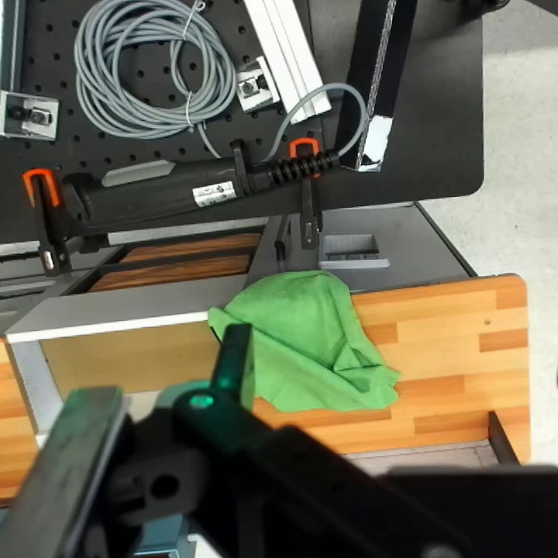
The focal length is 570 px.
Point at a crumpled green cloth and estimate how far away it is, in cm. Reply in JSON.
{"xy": [303, 334], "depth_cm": 74.7}
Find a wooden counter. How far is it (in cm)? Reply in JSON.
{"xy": [454, 363], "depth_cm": 76.8}
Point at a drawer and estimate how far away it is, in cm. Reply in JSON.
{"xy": [125, 309], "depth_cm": 85.4}
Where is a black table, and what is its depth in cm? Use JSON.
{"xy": [431, 156], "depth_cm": 56.5}
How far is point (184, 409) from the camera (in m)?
0.111
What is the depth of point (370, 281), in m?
0.790
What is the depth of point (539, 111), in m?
1.205
